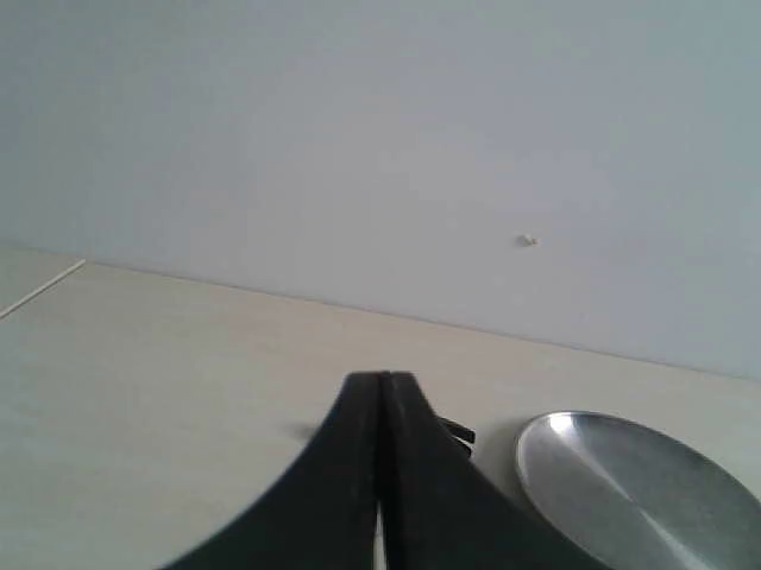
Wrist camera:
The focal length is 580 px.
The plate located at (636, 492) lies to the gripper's right.
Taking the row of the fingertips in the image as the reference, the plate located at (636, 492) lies below it.
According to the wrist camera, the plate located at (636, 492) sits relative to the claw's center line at 0.273 m down.
